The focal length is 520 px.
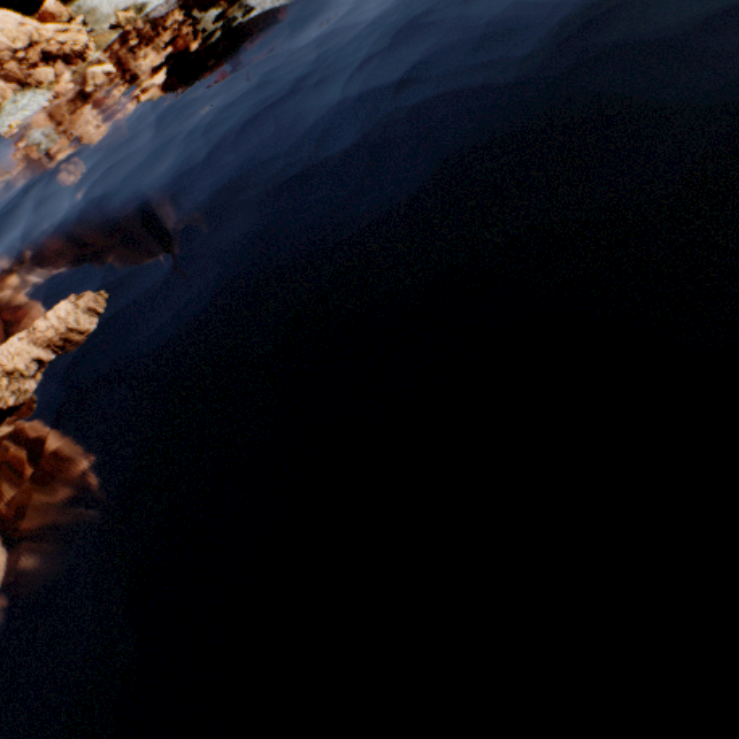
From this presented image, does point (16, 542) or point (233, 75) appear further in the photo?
point (233, 75)

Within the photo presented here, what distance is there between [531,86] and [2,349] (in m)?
17.9

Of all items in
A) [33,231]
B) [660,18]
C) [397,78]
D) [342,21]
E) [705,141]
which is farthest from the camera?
[33,231]

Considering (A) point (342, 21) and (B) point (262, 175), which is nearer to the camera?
(B) point (262, 175)

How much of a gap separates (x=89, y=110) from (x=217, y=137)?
17.3m

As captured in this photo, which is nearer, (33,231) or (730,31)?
(730,31)

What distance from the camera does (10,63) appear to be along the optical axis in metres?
40.7

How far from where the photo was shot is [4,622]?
11865mm

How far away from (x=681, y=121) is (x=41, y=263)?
22959 mm

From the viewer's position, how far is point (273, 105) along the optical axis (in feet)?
67.4

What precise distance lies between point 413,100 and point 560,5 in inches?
223

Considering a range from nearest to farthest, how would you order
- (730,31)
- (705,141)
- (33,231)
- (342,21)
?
1. (705,141)
2. (730,31)
3. (342,21)
4. (33,231)

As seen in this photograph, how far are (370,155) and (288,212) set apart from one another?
304cm

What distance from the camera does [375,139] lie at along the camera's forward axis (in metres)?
15.5

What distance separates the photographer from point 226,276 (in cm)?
1507

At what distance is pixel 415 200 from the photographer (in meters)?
13.0

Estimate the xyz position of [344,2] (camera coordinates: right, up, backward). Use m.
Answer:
(-1.22, 18.26, -23.90)

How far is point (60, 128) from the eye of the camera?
3300 cm

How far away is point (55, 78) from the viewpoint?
40911mm

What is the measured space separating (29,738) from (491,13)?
22.2m

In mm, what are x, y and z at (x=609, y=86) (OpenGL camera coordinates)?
(6141, 7257, -11943)

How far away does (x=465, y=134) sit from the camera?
13540mm

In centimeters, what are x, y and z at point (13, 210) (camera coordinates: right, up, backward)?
(-1794, 829, -2738)
